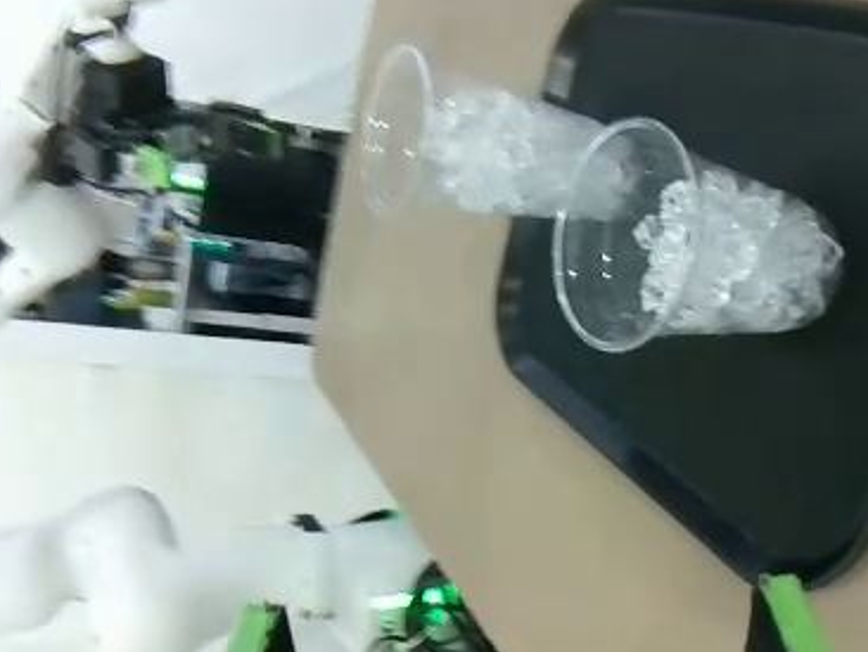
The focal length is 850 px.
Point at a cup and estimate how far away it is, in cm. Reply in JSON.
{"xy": [700, 250], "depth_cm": 32.9}
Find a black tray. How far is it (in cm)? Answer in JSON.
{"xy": [769, 439], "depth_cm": 38.5}
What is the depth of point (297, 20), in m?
2.166
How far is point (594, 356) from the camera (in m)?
0.516
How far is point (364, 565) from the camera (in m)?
0.886
